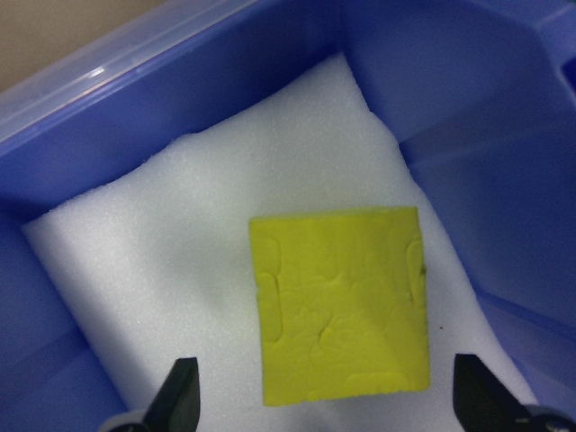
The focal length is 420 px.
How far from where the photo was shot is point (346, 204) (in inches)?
7.95

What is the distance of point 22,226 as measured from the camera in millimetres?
194

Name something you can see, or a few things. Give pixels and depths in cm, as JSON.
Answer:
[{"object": "yellow block", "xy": [337, 307], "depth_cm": 13.9}]

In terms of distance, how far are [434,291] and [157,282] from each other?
134 mm

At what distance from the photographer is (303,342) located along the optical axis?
13.9 centimetres

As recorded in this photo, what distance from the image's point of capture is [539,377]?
188mm

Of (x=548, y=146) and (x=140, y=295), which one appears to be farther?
(x=140, y=295)

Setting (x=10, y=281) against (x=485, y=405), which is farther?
(x=10, y=281)

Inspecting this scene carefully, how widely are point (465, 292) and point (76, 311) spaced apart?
18.8 cm

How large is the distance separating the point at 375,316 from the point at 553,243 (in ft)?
0.197

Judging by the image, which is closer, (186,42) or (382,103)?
(186,42)

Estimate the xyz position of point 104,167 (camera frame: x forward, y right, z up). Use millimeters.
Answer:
(192, -86, 22)

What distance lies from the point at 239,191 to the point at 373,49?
8.6 cm

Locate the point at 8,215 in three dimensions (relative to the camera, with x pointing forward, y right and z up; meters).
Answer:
(0.187, -0.128, 0.000)

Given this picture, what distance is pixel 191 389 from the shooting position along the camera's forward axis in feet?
0.428

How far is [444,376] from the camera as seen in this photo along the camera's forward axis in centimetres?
20.5

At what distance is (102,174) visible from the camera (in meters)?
0.194

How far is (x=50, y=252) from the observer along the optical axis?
0.640 ft
